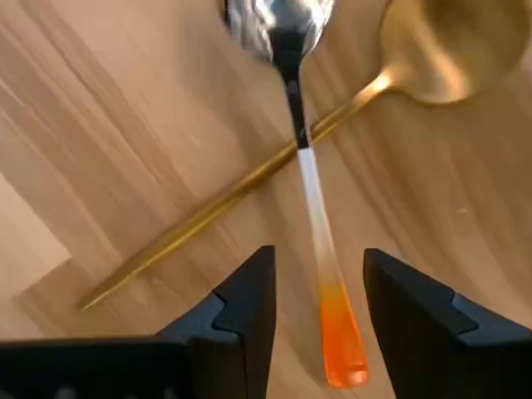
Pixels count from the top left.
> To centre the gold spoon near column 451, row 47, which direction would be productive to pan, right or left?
right
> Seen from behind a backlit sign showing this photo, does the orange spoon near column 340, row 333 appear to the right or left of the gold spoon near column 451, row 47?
right
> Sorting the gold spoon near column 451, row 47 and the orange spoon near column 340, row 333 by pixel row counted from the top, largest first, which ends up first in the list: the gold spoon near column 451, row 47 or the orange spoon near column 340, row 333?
the orange spoon
